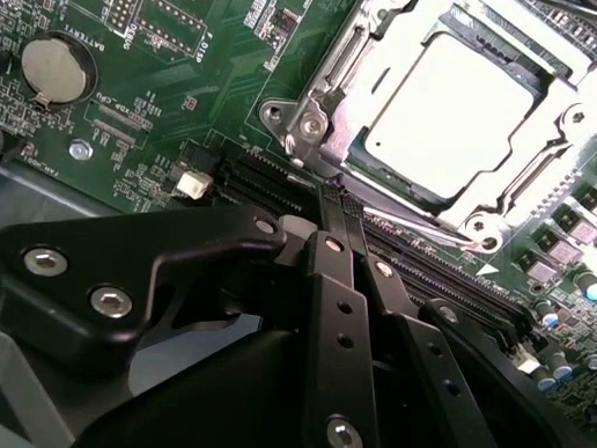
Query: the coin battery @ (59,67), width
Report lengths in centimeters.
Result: 2.3 cm
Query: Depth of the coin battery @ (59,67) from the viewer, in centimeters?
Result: 14.1 cm
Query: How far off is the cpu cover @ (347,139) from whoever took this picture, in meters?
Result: 0.148 m
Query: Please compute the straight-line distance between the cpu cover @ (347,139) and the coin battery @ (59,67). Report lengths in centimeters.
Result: 9.3 cm
